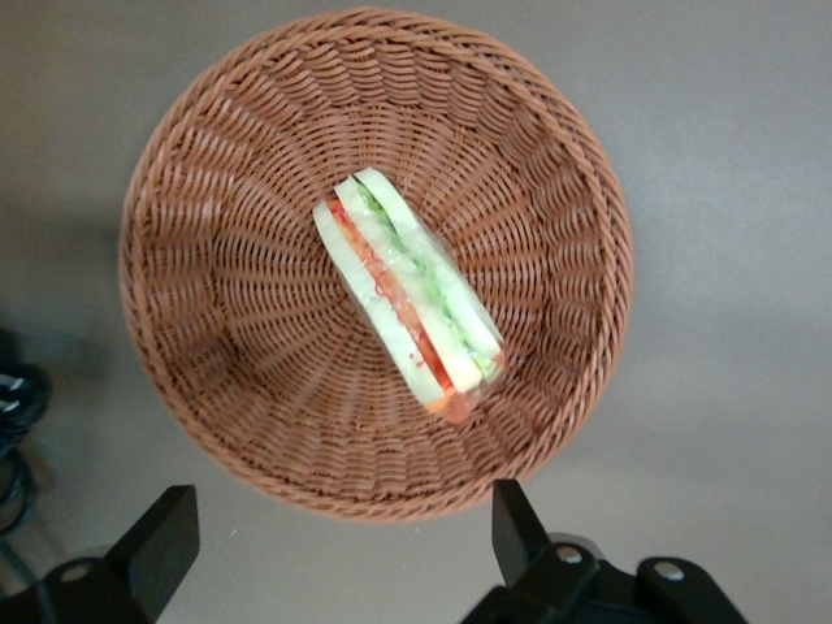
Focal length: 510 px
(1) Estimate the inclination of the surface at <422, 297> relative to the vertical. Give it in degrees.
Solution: 48°
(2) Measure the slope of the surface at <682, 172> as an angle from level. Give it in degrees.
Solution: 0°
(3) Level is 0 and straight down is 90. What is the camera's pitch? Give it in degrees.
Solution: 78°
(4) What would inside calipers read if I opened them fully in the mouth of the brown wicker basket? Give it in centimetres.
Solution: 27.2cm
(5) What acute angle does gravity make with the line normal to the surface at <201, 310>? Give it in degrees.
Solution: 61°
